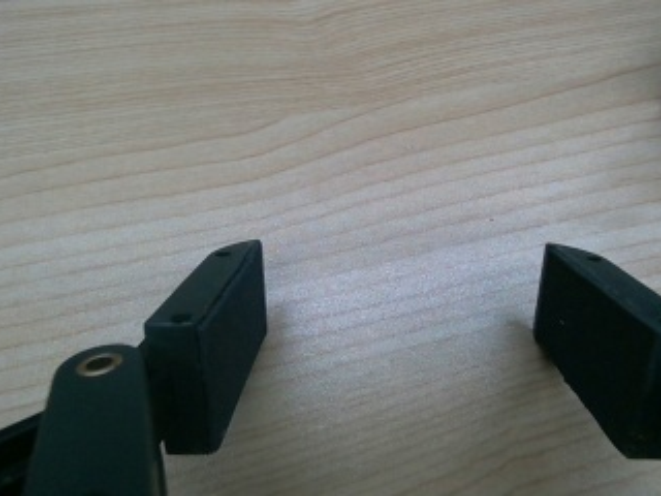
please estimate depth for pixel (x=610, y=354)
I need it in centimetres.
~6.9 cm.
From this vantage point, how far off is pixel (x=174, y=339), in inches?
~2.6 in.
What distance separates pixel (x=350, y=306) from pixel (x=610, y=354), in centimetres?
~5.9 cm.
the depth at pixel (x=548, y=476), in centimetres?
~9.2 cm.
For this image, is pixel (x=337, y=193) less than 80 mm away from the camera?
No.
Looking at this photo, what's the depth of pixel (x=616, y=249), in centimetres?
~11.6 cm.
